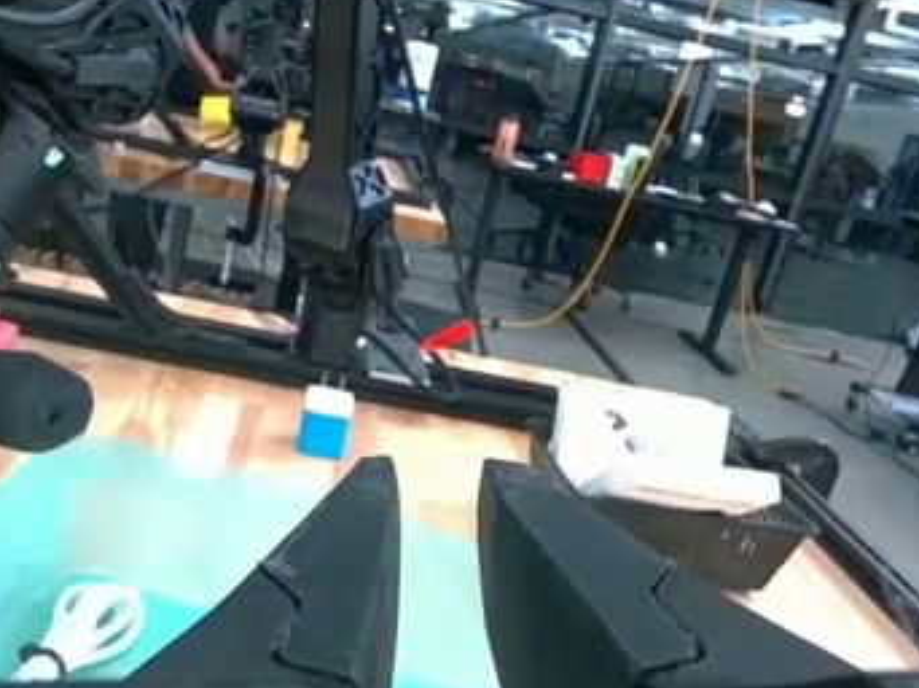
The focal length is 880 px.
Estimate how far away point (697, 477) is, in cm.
46.4
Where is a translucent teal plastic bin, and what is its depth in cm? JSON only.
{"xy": [103, 511], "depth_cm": 40.0}
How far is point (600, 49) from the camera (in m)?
4.334
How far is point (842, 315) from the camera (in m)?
4.593
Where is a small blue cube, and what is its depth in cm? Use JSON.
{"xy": [326, 428], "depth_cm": 58.0}
